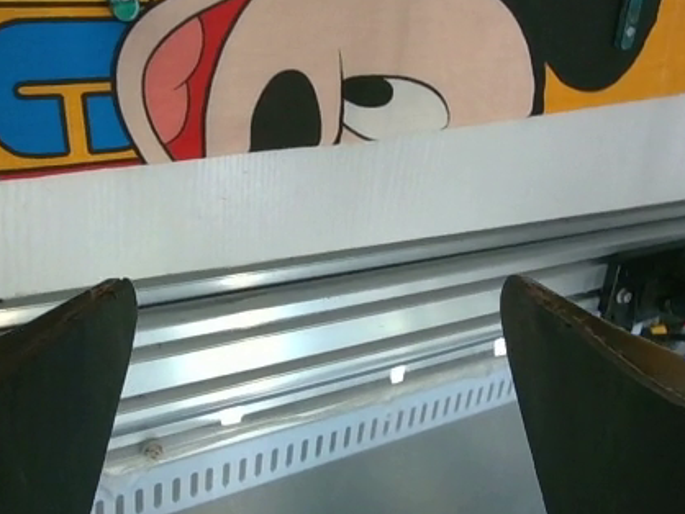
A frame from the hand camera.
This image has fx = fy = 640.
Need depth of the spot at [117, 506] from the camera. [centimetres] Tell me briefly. The spot at [117, 506] is at a depth of 36.6 centimetres.
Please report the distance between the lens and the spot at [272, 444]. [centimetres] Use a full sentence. The camera sees the spot at [272, 444] at a depth of 41.1 centimetres.
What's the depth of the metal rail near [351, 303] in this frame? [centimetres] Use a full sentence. The distance from the camera to the metal rail near [351, 303] is 40.2 centimetres.
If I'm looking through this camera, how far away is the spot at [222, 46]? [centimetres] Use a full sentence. Relative to the camera, the spot at [222, 46] sits at a depth of 29.0 centimetres.
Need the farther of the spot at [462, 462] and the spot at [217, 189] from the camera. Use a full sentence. Measured from the camera, the farther of the spot at [462, 462] and the spot at [217, 189] is the spot at [462, 462].
